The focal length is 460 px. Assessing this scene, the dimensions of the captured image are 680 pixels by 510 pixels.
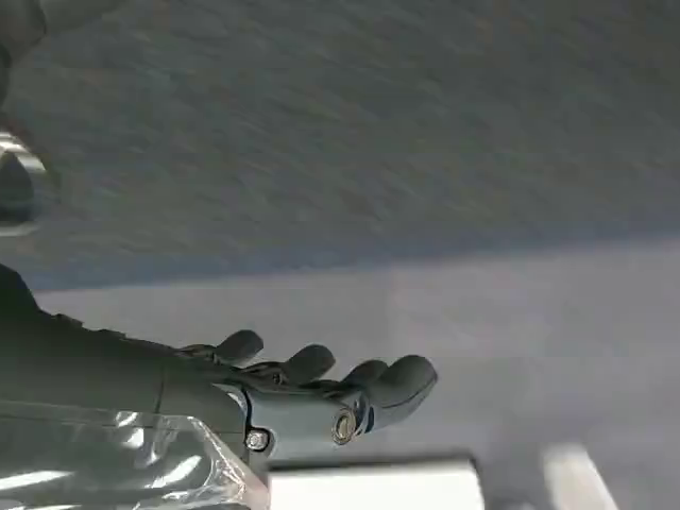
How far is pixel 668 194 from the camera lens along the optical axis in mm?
1090

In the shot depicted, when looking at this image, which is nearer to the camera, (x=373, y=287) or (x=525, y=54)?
(x=525, y=54)

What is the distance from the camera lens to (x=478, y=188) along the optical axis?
1036 millimetres

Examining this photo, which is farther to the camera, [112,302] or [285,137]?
[112,302]

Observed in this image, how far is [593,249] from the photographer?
3.925 feet

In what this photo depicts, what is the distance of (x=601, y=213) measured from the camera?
1.11 metres

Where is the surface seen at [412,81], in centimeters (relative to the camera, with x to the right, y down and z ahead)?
(12.9, -31.4, 84.6)

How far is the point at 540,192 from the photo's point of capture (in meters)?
1.06

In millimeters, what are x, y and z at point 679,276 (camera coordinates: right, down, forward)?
(891, 58, 1288)

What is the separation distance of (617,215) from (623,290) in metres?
0.30

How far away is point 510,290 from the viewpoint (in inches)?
50.51

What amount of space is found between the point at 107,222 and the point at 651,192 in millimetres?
1226

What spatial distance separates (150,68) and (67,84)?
0.516 feet

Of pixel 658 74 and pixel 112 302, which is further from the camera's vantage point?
pixel 112 302

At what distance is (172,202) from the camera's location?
98.4 cm

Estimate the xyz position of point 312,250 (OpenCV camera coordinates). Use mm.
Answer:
(-69, -11, 1124)

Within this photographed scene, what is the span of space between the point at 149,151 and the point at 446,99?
585mm

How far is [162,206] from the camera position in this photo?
0.99 m

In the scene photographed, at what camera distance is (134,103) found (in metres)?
0.82

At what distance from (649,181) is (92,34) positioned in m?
1.15

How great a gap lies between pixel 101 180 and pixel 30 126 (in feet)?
0.53
